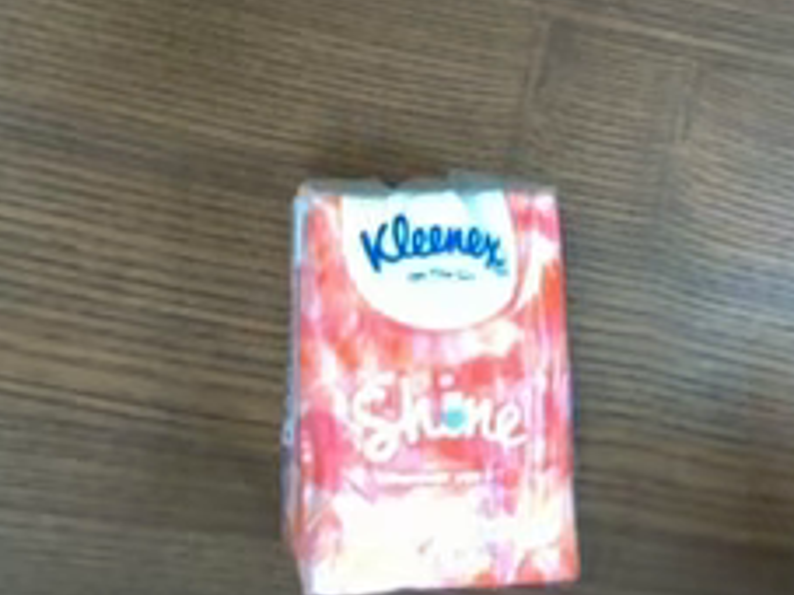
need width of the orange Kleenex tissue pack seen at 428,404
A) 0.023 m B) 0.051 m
B)
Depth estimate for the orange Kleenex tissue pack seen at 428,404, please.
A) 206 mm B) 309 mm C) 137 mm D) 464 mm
A)
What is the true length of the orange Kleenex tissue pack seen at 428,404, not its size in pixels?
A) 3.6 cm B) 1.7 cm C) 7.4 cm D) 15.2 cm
C)
